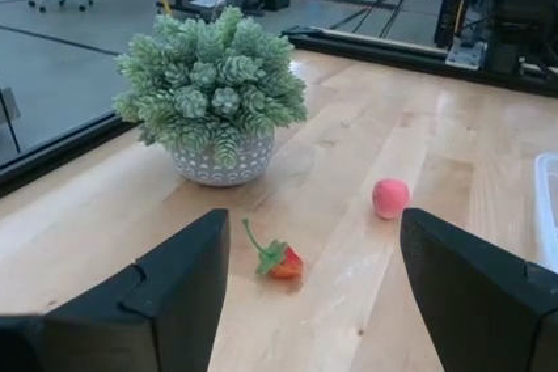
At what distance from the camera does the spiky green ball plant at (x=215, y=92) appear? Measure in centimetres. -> Looks like 30.9 centimetres.
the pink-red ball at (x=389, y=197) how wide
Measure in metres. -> 0.029 metres wide.
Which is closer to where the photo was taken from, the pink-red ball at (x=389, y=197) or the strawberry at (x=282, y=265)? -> The strawberry is nearer.
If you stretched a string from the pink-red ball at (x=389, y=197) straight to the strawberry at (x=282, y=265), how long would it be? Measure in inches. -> ~4.4 inches
